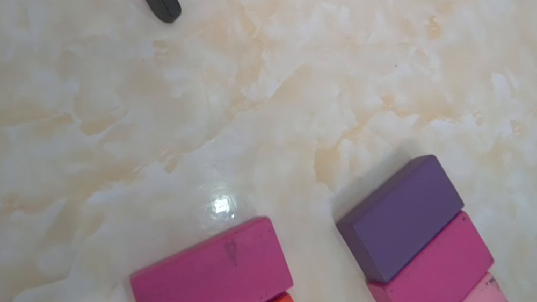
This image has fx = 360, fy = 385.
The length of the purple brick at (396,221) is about 6.1 cm.
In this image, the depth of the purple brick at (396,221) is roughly 16.8 cm.
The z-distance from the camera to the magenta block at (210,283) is 14.1 cm.
